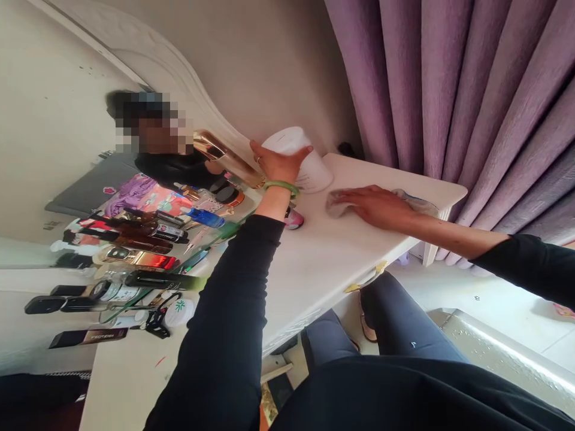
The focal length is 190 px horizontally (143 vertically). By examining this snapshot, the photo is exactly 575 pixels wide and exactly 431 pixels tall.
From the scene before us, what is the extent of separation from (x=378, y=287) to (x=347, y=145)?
58.1 cm

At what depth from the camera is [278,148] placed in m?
0.372

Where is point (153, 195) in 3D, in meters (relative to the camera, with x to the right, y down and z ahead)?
(-1.381, -0.269, 2.011)

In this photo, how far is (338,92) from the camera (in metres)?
0.500

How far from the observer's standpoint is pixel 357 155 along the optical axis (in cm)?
60.4

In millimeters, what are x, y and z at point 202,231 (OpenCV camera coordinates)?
(-193, 48, 439)

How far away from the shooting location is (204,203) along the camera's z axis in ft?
1.461

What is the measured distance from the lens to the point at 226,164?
376 mm

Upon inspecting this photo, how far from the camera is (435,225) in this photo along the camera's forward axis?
26.1cm

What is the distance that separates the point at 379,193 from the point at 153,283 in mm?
487

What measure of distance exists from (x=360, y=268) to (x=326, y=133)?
1.618 ft

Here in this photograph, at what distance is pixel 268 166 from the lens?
34.9 cm

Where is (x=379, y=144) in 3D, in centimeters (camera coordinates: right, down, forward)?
(22.1, -22.5, 43.6)

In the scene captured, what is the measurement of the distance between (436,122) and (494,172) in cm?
13.9

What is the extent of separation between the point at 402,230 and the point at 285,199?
0.203 meters

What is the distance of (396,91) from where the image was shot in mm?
298

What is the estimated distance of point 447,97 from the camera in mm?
251

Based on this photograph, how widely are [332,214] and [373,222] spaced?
9.5 centimetres
